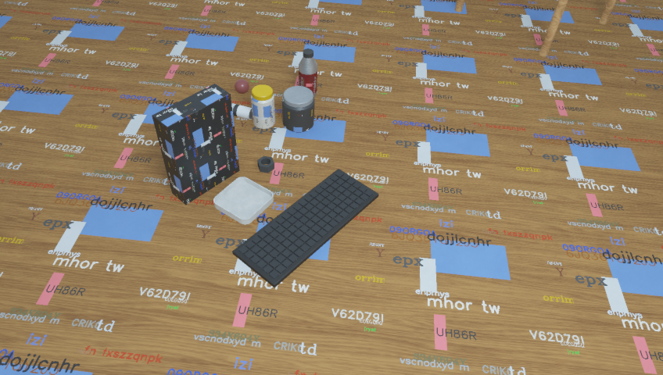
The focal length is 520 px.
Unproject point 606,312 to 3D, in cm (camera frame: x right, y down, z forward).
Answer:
(57.1, 25.9, 108.7)

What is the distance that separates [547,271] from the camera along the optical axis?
1153mm

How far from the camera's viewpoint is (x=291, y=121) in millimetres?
1416

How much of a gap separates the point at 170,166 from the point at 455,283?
0.682 m

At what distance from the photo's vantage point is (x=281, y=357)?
98.9 centimetres

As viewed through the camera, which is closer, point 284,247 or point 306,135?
point 284,247

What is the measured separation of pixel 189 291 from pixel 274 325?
194mm

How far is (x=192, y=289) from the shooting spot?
108.4cm

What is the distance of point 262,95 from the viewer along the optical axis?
137.1 cm

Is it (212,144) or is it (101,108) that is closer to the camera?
(212,144)

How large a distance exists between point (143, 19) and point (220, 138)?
2.911ft

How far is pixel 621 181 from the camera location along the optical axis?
1362 mm

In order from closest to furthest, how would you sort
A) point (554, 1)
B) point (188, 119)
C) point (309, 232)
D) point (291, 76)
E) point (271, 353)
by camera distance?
point (271, 353) < point (188, 119) < point (309, 232) < point (291, 76) < point (554, 1)

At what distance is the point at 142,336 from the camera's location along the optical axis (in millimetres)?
1007

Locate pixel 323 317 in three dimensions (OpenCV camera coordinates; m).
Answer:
(-0.016, 0.262, 1.051)

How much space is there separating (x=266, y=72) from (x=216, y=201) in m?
0.562

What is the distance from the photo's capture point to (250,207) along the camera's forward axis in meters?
1.244
